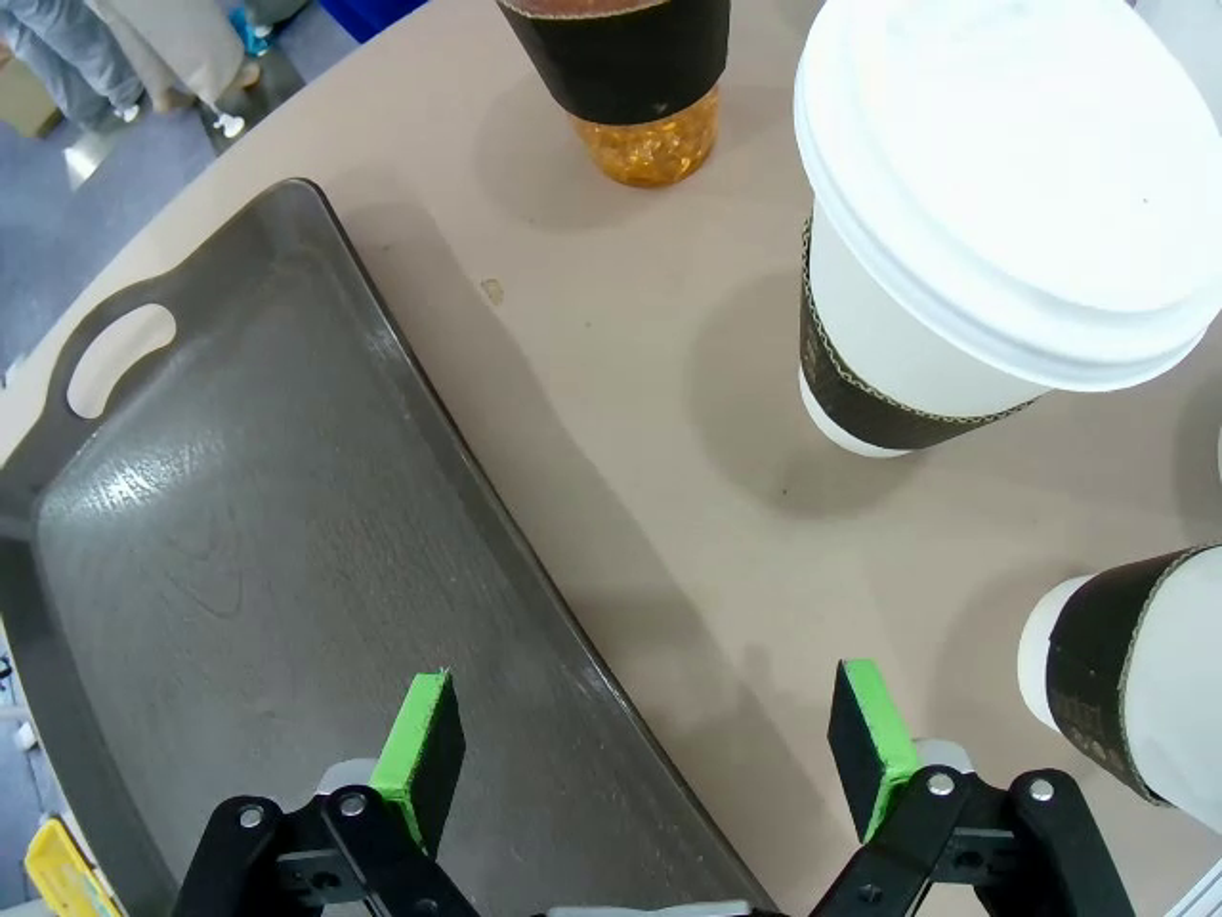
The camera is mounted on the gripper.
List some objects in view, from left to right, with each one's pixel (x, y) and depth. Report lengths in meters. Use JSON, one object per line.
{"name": "dark gray serving tray", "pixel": [235, 577], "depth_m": 0.273}
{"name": "amber plastic cup", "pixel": [661, 151], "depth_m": 0.246}
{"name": "white paper cup", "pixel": [1016, 203], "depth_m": 0.082}
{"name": "white paper cup", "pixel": [1121, 661], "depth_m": 0.128}

